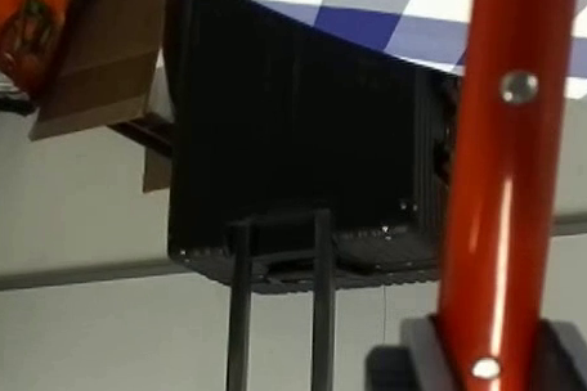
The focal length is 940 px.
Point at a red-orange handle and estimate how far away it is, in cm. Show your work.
Location: (503, 163)
Endpoints: (452, 173), (555, 184)
Size in the image = √((555 − 452)² + (184 − 173)²) = 104 px
Real size ≈ 1.6 cm
Depth = focal length × real size / size in the image = 940 × 1.6 / 104 = 14.5 cm
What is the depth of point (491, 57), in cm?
14.2
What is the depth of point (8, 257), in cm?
194.3
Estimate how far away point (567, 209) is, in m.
1.355
